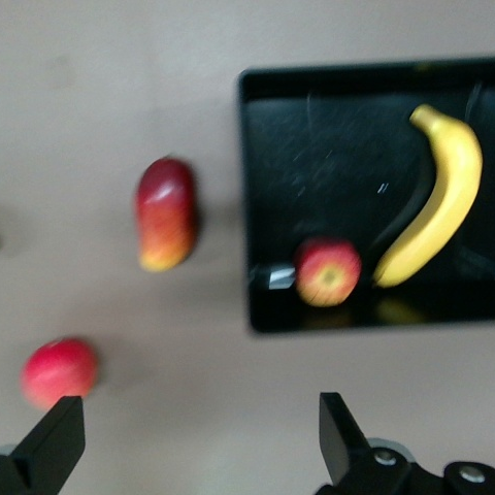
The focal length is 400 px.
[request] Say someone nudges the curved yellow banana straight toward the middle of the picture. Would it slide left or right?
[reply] left
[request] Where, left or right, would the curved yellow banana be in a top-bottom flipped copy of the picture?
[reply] right
